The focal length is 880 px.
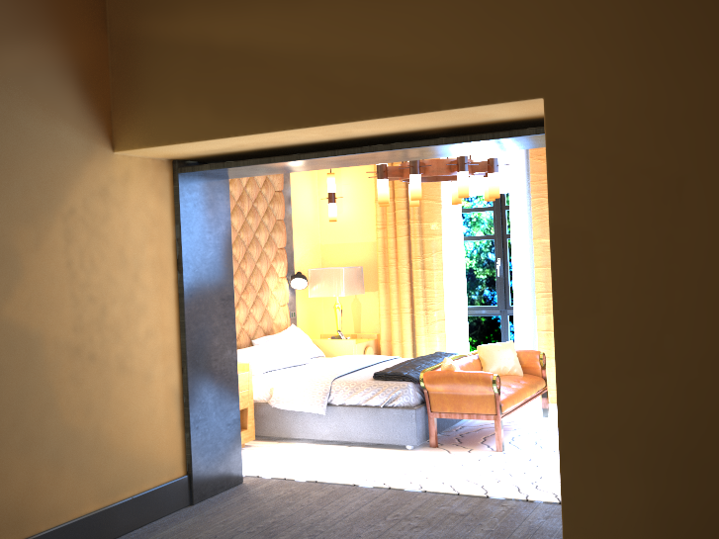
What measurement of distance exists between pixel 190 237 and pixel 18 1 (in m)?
1.80

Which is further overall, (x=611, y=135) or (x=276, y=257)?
(x=276, y=257)

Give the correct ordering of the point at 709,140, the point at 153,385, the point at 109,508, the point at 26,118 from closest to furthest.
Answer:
the point at 709,140 < the point at 26,118 < the point at 109,508 < the point at 153,385

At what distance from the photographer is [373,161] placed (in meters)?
5.39

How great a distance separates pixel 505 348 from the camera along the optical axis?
7.97m

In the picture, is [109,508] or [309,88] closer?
[309,88]

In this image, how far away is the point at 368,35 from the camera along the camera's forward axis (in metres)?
4.31

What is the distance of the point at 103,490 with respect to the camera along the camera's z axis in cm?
484

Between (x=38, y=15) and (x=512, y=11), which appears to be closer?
(x=512, y=11)

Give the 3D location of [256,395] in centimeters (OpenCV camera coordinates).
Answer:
(-88, 107, 743)

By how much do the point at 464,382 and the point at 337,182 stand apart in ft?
12.1

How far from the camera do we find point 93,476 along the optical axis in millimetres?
4776

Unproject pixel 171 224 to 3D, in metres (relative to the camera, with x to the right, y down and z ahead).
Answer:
(-1.19, -0.29, 5.49)

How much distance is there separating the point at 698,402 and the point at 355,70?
2.19m

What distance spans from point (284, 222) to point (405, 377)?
2.75 metres

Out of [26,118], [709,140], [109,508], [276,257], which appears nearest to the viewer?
[709,140]

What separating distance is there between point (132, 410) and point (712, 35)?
11.8 ft

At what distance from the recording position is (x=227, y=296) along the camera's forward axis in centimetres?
596

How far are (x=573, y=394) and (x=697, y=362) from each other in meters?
0.54

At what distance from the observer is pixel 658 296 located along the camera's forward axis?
378cm

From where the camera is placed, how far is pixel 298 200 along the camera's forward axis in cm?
946

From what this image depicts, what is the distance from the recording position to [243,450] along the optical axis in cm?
706

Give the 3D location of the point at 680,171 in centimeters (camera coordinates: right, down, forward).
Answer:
(134, -41, 373)
